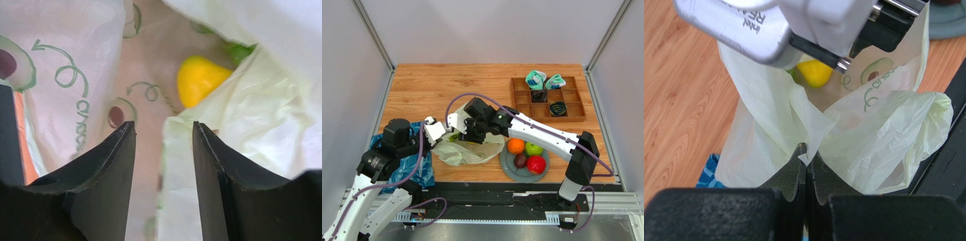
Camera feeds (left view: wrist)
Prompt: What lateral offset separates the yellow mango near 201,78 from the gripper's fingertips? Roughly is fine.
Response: right: 4 cm

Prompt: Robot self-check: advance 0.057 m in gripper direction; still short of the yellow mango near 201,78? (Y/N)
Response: Y

